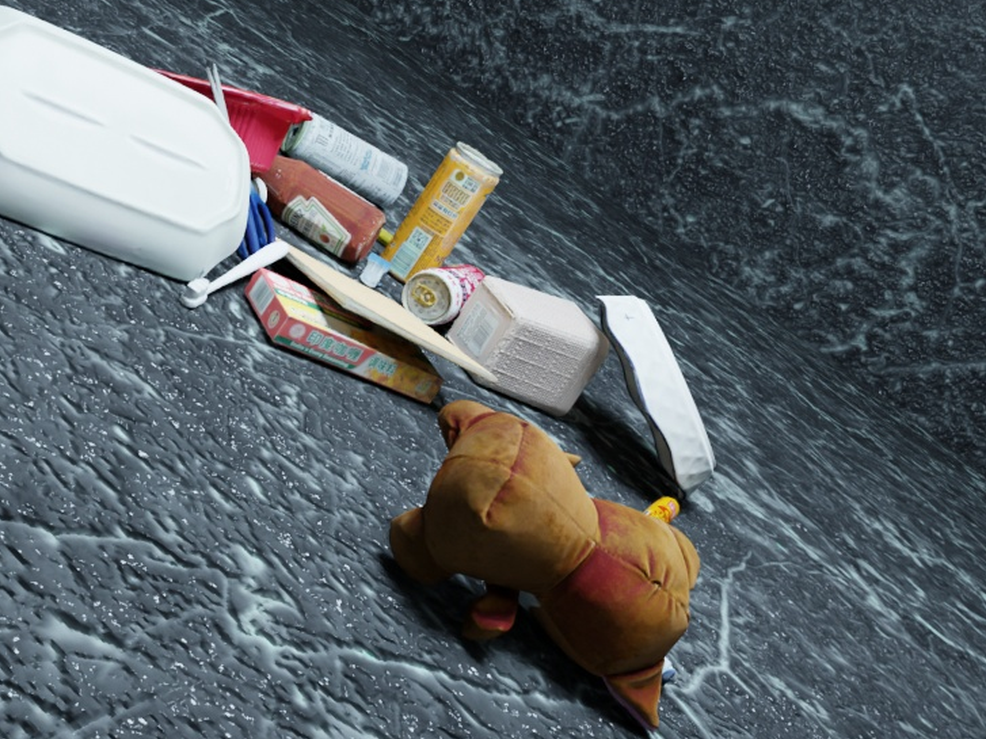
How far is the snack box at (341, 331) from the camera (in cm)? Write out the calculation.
Edge pixels: (245, 292), (440, 389)
True span across the view ≈ 17.0 cm
Apparent span = √((440 − 245)² + (389 − 292)²) = 218 px
Focal length ≈ 1240 px
Distance = focal length × true span ÷ apparent span = 1240 × 17.0 ÷ 218 = 96.7 cm
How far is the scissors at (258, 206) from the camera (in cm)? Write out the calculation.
Edge pixels: (213, 63), (245, 258)
True span across the view ≈ 15.8 cm
Apparent span = √((245 − 213)² + (258 − 63)²) = 198 px
Distance = focal length × true span ÷ apparent span = 1240 × 15.8 ÷ 198 = 98.9 cm
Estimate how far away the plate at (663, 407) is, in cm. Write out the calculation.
Edge pixels: (618, 295), (700, 484)
True span across the view ≈ 19.3 cm
Apparent span = √((700 − 618)² + (484 − 295)²) = 206 px
Distance = focal length × true span ÷ apparent span = 1240 × 19.3 ÷ 206 = 116.2 cm
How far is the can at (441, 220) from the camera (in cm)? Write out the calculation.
Edge pixels: (481, 153), (397, 279)
True span across the view ≈ 15.3 cm
Apparent span = √((481 − 397)² + (279 − 153)²) = 151 px
Distance = focal length × true span ÷ apparent span = 1240 × 15.3 ÷ 151 = 125.6 cm
